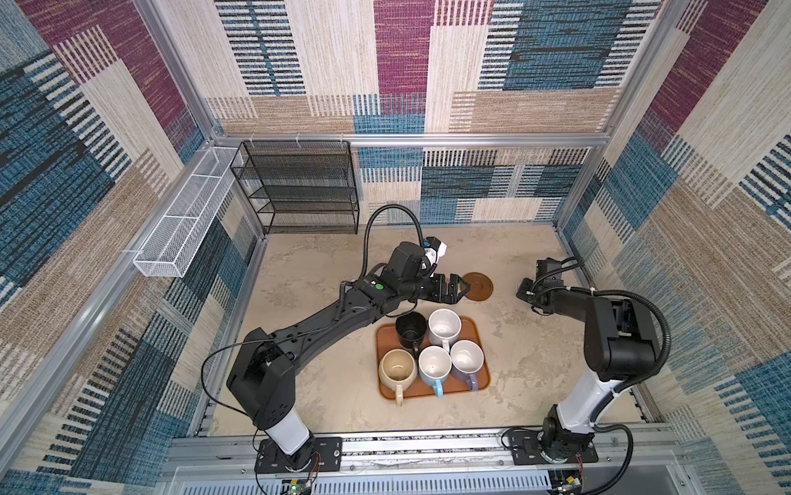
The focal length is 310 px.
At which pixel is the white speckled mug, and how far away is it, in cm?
(445, 324), 92.8 cm
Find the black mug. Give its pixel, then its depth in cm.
(411, 326), 89.6 cm
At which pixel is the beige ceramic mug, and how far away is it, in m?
(398, 368), 0.866 m
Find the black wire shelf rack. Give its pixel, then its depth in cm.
(293, 187), 111.5 cm
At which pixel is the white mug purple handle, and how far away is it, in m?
(467, 357), 0.866 m
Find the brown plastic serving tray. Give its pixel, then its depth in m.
(417, 359), 0.789 m
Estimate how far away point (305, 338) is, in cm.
47.8
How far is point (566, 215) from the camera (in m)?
1.22
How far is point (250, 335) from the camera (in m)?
0.47
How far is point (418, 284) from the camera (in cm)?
67.8
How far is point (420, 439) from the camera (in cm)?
78.5
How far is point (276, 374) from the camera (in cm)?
42.6
